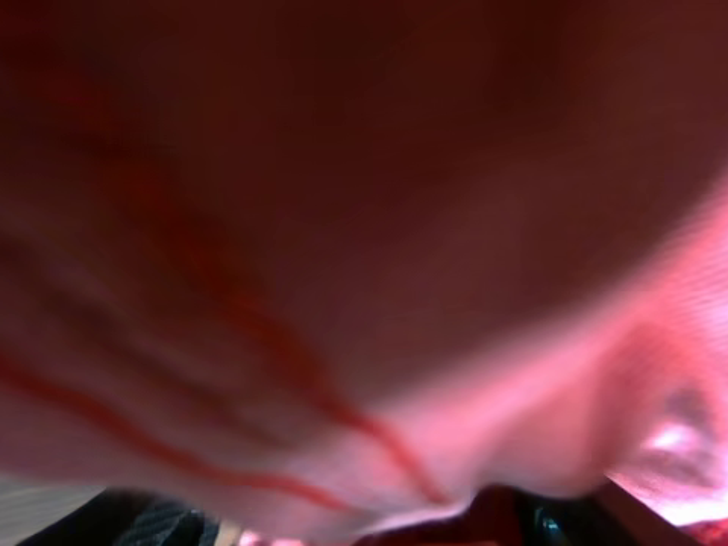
Quick one: depth of the spot at pixel 567,489? Tell me briefly.
Answer: Its depth is about 7.4 centimetres.
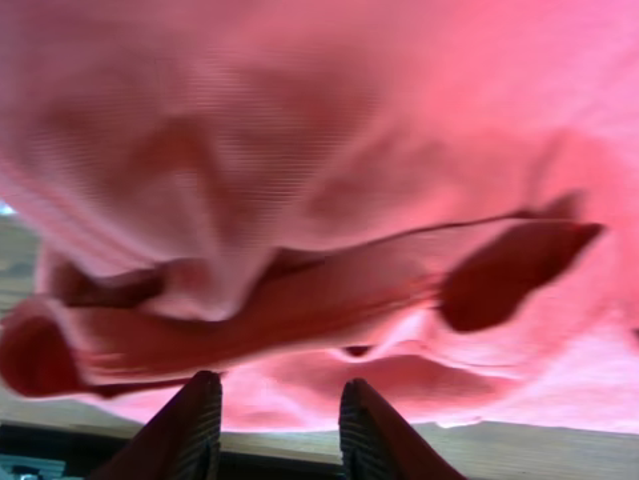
Quick one: depth of the spot at pixel 325,384? Tell me briefly.
Answer: Its depth is about 14.2 centimetres.
